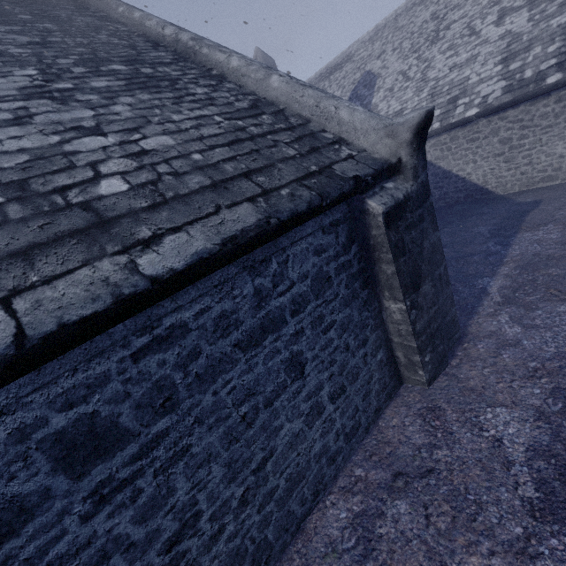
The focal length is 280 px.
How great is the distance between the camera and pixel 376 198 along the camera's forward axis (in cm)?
315

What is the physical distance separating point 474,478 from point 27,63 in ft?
22.6

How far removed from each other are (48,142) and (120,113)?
35.2 inches

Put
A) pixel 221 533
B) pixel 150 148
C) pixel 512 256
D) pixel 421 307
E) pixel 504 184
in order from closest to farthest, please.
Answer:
1. pixel 221 533
2. pixel 150 148
3. pixel 421 307
4. pixel 512 256
5. pixel 504 184

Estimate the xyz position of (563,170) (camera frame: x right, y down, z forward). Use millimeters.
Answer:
(8689, -3489, 8758)

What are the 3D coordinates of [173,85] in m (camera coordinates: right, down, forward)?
(-1.50, -2.71, 3.88)

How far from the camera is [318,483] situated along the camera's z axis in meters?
3.00

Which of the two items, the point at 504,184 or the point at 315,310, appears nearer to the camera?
the point at 315,310

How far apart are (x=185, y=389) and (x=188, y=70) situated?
4.70 meters

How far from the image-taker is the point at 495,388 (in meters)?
3.44

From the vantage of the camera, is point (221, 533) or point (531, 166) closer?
point (221, 533)

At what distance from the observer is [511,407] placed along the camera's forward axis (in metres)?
3.16

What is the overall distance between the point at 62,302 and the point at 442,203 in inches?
520

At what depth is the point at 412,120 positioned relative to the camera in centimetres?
321

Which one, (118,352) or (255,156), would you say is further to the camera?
(255,156)

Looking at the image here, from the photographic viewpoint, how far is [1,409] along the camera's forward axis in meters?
1.51

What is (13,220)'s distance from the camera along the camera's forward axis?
193 cm

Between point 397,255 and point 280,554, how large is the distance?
3.25m

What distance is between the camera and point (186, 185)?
2.51m

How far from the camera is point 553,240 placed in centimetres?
600

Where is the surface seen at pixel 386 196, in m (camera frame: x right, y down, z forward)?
(1.17, -0.97, 3.19)

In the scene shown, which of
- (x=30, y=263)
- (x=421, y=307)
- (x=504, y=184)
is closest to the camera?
(x=30, y=263)

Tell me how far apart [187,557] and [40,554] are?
1.00 metres
